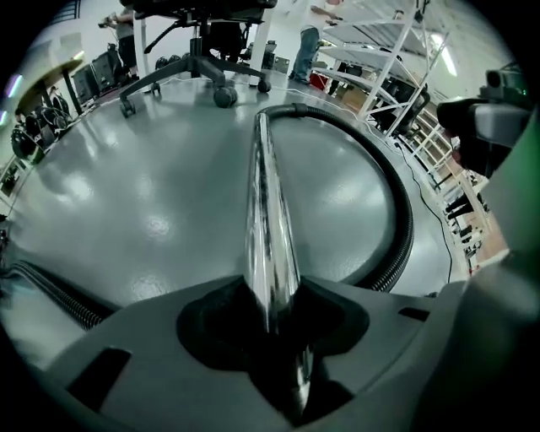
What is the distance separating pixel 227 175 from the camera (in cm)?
19.5

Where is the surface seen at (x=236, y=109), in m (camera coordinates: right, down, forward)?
(-0.104, -0.328, 0.331)

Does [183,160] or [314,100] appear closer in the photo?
[183,160]

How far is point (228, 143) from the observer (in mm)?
234

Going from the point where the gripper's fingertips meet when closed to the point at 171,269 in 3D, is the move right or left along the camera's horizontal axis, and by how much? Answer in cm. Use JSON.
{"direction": "left", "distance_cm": 11.9}

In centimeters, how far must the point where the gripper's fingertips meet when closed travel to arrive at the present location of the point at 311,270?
6.9

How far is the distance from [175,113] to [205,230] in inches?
15.78

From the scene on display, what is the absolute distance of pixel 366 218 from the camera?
0.224 metres

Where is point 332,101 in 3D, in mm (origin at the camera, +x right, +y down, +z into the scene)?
(578, -1034, 889)

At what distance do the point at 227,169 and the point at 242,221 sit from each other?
0.322ft

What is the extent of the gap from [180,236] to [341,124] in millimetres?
486

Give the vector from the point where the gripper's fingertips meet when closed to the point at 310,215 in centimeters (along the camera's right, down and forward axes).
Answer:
(5.6, -4.9, 8.4)

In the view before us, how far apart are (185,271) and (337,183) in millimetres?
299

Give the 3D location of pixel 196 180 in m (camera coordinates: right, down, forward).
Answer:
(-0.113, -0.051, 0.178)

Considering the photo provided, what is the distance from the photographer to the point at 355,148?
37.1 cm

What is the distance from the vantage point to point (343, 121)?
31.7 cm

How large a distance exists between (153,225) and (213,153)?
0.156 metres

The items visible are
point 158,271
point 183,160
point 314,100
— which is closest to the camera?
point 158,271

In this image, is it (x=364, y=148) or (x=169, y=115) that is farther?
(x=364, y=148)

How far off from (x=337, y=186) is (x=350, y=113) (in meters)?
1.115

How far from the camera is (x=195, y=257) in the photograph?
13.1 cm

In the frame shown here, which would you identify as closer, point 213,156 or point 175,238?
point 175,238

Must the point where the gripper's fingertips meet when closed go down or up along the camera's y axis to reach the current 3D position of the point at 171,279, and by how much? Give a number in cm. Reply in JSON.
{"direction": "down", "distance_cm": 2.2}

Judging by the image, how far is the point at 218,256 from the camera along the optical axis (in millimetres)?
138

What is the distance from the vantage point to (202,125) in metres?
0.255

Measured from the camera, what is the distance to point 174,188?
0.164 metres

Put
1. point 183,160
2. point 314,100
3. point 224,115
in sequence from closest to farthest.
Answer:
1. point 183,160
2. point 224,115
3. point 314,100
